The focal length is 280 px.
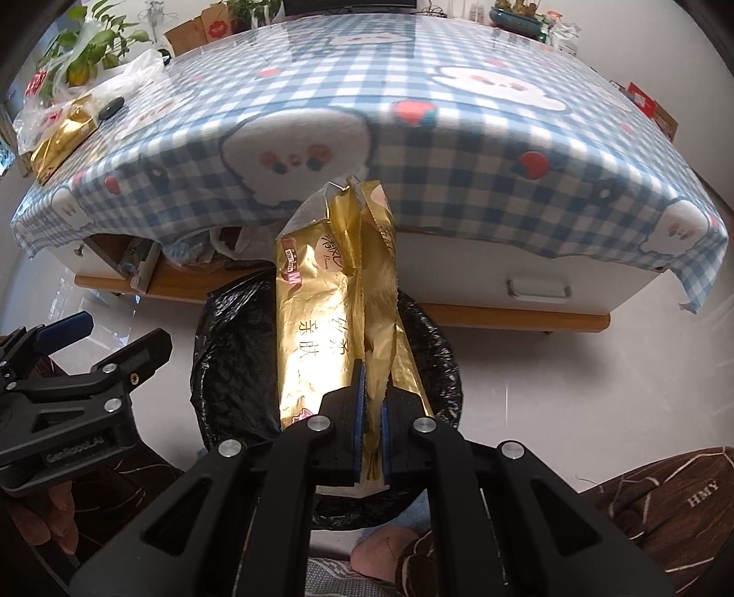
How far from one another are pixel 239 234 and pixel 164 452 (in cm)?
52.9

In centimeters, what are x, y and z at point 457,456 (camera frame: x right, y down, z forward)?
(2.2, 4.1, 6.4)

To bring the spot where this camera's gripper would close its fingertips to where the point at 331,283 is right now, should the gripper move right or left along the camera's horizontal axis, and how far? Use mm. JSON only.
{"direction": "left", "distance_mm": 28}

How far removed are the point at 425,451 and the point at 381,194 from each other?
0.127m

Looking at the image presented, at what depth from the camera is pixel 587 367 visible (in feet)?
1.679

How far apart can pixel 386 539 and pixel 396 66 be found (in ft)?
1.848

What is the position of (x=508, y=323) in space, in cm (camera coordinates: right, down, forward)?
(20.2, 3.7, 39.2)

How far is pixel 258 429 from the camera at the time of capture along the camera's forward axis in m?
0.334

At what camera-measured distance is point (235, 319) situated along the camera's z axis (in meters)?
0.293

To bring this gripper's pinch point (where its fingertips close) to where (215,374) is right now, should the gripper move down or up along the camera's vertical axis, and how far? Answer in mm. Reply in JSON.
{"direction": "down", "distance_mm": 51}

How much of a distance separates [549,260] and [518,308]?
11.6 centimetres

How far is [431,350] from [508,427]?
1.129 feet

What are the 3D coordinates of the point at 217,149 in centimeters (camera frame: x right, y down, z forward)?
(-10.5, -10.0, 14.9)

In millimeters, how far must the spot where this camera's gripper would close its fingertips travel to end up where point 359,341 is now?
22

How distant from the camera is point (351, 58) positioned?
18.4 centimetres

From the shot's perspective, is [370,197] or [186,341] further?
[186,341]

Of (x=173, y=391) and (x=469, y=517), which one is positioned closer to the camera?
(x=469, y=517)

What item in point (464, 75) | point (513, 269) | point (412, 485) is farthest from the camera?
point (513, 269)

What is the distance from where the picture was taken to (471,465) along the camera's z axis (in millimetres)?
60

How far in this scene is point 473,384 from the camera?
20.28 inches

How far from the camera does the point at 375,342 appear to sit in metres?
0.126

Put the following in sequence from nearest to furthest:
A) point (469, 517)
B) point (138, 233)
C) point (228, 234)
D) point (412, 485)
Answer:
point (469, 517), point (412, 485), point (138, 233), point (228, 234)

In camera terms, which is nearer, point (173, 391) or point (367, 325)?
point (367, 325)

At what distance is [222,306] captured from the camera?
0.930ft

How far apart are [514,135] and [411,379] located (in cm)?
14.8

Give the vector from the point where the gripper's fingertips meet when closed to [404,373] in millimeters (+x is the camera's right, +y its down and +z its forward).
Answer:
(14, -1, 4)

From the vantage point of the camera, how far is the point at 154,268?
0.446m
